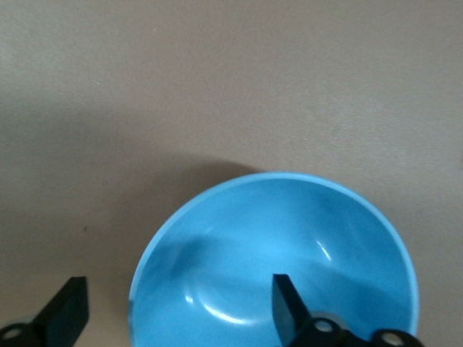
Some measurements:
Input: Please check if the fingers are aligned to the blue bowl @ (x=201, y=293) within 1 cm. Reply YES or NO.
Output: NO
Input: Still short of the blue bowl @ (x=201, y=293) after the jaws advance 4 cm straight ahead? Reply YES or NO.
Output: NO
